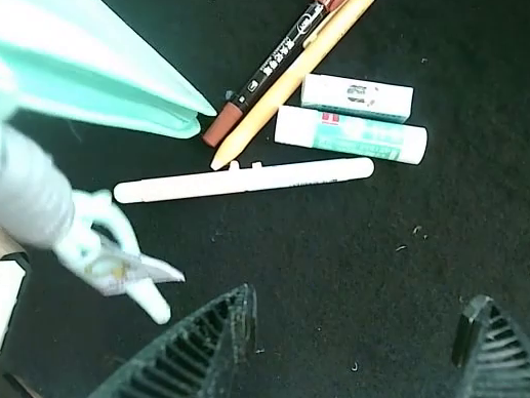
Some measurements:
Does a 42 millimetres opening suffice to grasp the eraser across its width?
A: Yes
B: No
A: Yes
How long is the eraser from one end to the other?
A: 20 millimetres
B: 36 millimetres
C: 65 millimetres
C: 65 millimetres
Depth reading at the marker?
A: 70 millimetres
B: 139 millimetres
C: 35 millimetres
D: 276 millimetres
D: 276 millimetres
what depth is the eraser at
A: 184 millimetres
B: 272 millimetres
B: 272 millimetres
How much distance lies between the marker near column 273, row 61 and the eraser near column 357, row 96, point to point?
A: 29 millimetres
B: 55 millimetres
B: 55 millimetres
